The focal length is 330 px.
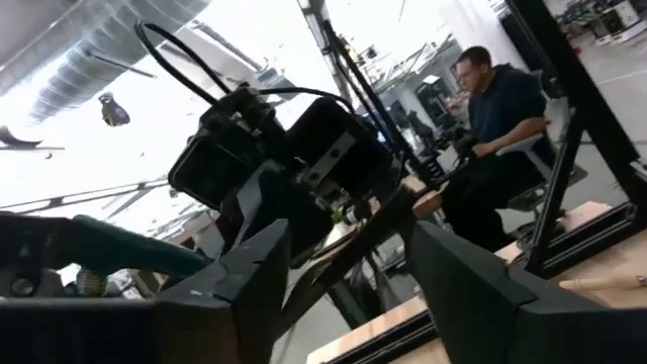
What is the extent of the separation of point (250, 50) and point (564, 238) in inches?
146.24

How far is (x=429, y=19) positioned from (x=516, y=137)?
3.40m

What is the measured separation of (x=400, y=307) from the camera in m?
0.78

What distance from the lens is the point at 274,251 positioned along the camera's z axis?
8.3 centimetres

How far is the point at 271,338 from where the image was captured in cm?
8.0

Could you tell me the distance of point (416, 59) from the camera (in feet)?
15.26

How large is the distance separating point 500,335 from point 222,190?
0.21 metres

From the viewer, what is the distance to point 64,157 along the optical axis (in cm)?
320.6

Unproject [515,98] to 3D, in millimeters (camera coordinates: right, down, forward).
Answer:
(1068, -485, 1831)

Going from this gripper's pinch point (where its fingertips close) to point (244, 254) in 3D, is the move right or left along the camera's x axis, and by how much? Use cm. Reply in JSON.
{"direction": "left", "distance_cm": 3.0}

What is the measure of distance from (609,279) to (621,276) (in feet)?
0.05

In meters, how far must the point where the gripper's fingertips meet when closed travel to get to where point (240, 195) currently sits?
0.12

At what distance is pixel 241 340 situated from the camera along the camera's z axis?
5.9 centimetres

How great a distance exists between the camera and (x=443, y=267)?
0.09 meters

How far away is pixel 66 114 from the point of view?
244.5 centimetres

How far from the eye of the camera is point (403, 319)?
72.0 centimetres

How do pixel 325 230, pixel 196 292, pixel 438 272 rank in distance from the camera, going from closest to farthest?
pixel 196 292 < pixel 438 272 < pixel 325 230

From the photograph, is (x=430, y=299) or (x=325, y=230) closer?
(x=430, y=299)

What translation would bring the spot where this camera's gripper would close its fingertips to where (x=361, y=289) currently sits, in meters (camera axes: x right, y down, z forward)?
(0.225, 0.670, 2.038)

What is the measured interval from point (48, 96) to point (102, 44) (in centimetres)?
56.6

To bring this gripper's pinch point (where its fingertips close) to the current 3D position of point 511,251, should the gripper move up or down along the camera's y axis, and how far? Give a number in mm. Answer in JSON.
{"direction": "down", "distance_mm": 129}

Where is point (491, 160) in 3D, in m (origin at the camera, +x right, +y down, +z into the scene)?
(0.967, -0.142, 1.895)

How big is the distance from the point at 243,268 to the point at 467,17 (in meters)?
4.99

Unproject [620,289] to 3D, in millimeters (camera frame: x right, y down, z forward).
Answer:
(449, 160, 494)

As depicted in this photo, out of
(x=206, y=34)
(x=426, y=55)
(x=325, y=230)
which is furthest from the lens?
(x=426, y=55)

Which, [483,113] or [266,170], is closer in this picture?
[266,170]

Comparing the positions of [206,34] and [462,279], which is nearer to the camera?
[462,279]
